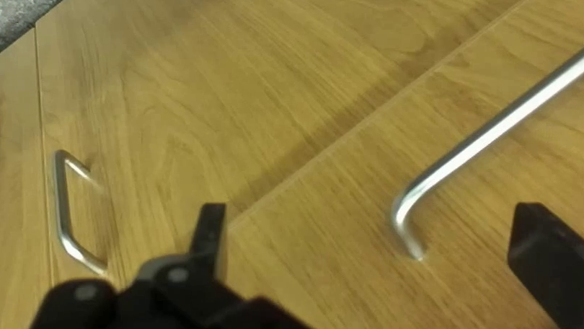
depth reading for the cupboard door handle at x=60, y=198 - 305 mm
larger camera distance the drawer at x=346, y=183 or the spot at x=257, y=84 - the spot at x=257, y=84
estimated depth of the spot at x=59, y=69 - 560 mm
